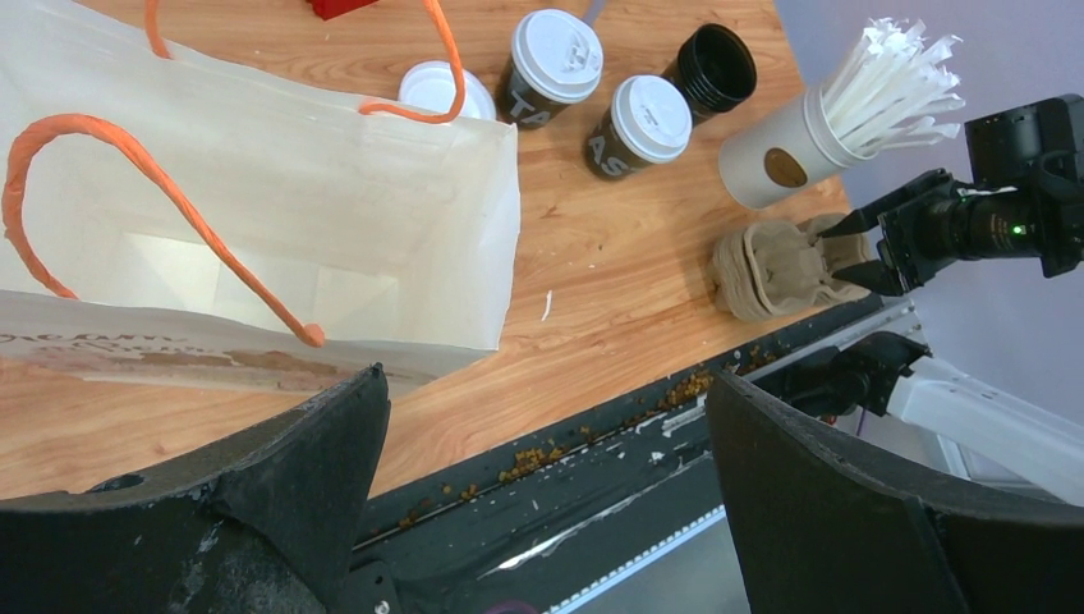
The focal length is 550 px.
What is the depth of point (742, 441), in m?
0.121
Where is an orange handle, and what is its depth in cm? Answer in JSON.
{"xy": [54, 127], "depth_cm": 11.3}
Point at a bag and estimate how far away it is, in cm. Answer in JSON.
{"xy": [356, 204], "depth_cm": 33.9}
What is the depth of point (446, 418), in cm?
48.9
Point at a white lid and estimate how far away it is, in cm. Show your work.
Position in the image: (555, 41)
Edges: (515, 30), (600, 79)
Size in the image = √((600 − 515)² + (79 − 30)²) = 98 px
True size ≈ 8.7 cm
Distance from the camera = focal length × true size / size in the image = 550 × 8.7 / 98 = 48.8 cm
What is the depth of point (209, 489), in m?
0.071
